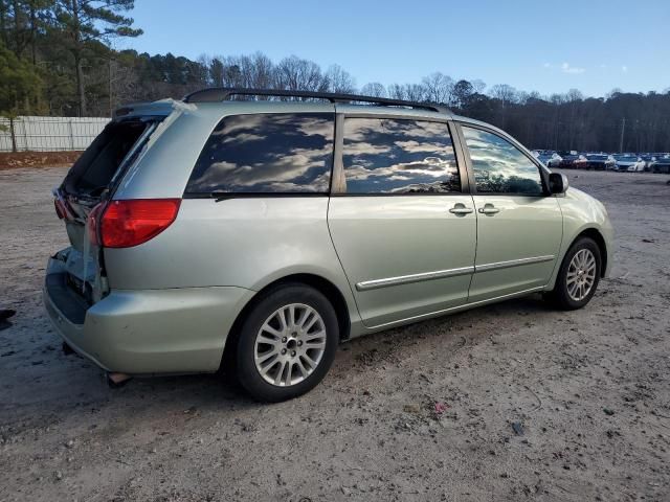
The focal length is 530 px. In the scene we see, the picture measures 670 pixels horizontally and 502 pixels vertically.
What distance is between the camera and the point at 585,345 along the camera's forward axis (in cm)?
418

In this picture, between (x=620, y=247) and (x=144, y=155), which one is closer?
(x=144, y=155)

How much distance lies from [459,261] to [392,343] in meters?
0.86

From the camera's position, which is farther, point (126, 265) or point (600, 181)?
point (600, 181)

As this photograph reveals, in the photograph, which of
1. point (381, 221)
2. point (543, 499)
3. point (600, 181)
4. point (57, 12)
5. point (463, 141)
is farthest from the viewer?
point (57, 12)

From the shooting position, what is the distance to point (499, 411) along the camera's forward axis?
3143 mm

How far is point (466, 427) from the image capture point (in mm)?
2971

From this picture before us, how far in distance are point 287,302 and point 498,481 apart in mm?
1451

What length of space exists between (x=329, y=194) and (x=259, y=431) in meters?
1.46

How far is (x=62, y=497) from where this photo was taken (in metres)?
2.35

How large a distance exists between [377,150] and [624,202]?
1621 cm

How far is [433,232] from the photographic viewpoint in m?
3.75

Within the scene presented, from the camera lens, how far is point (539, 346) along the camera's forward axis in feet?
13.7

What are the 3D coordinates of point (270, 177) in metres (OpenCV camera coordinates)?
(-0.38, -0.43, 3.09)

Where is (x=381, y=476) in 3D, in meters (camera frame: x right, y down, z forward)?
(0.22, 1.08, 2.53)

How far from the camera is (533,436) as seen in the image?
2877 millimetres

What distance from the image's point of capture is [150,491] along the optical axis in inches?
94.7

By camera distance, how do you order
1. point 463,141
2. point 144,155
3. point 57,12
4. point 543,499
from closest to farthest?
1. point 543,499
2. point 144,155
3. point 463,141
4. point 57,12

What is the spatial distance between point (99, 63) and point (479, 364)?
161 feet

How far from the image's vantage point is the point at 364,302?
3.49 meters

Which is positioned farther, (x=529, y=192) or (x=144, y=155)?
(x=529, y=192)

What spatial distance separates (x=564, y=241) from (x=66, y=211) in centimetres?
405

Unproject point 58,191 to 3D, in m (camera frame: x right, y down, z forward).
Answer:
(-1.96, -0.42, 3.73)
